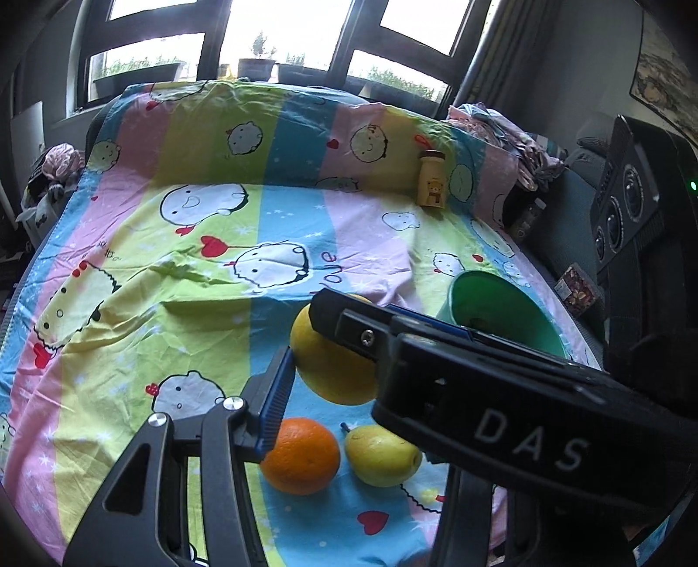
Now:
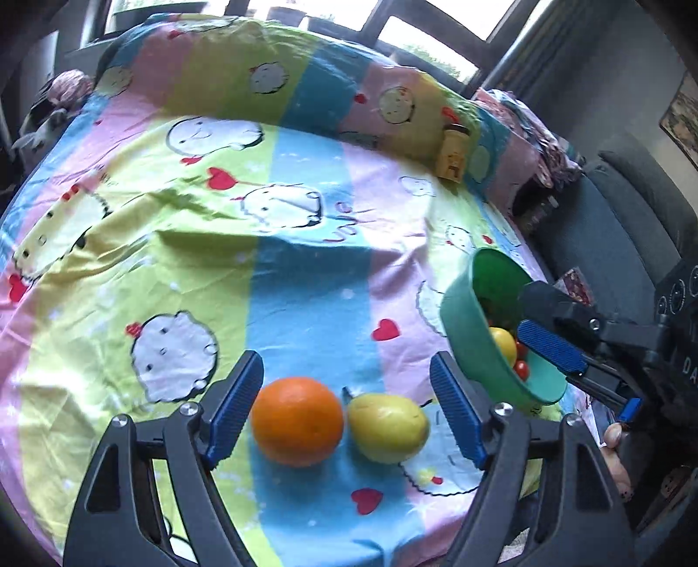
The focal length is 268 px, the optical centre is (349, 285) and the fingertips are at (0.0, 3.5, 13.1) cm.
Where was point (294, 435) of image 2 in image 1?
[294, 466]
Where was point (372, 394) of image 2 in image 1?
[364, 426]
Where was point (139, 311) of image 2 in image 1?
[155, 373]
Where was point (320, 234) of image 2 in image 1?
[308, 287]
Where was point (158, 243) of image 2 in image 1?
[164, 313]
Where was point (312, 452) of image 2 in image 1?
[313, 481]
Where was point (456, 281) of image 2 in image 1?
[443, 309]
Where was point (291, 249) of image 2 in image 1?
[280, 306]
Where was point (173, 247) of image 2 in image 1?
[177, 316]
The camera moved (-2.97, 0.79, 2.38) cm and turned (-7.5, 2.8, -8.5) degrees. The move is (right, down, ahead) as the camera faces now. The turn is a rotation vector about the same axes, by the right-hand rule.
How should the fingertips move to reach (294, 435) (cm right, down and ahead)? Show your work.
Match in image 1: (294, 466)
Lens distortion: too large to triangulate
Depth ~ 13.6 cm
Right of the camera ~ -3.2 cm
Down from the camera ~ 8.7 cm
Offset = (right, down, depth) - fingertips = (-3.2, 8.7, 13.6) - (0.0, 3.5, 13.1) = (-3.2, 5.2, 0.5) cm
If I closed now, would that point be between the fingertips? no
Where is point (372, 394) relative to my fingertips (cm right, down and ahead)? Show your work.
Match in image 1: (364, 426)
Lens distortion: noticeable, but triangulation still works here
With the camera's turn undone = (364, 426) rotated by (7.5, -2.8, 8.5) degrees = (333, 384)
Disparity in x = 333 - 372 = -39 px
Pixels from centre = 333 - 349 = -16 px
Depth = (focal length * move right - pixels from centre * move ahead) / disparity = (268 * (-2.97) - (-16) * 2.38) / (-39) = (-795.96 - (-38.08)) / (-39) = -757.88 / (-39) = 19.4 cm
Right of the camera ~ 1.7 cm
Down from the camera ~ 8.4 cm
Offset = (right, down, depth) - fingertips = (1.7, 8.4, 19.4) - (0.0, 3.5, 13.1) = (1.7, 4.9, 6.3) cm
If I closed now, would that point be between the fingertips? no
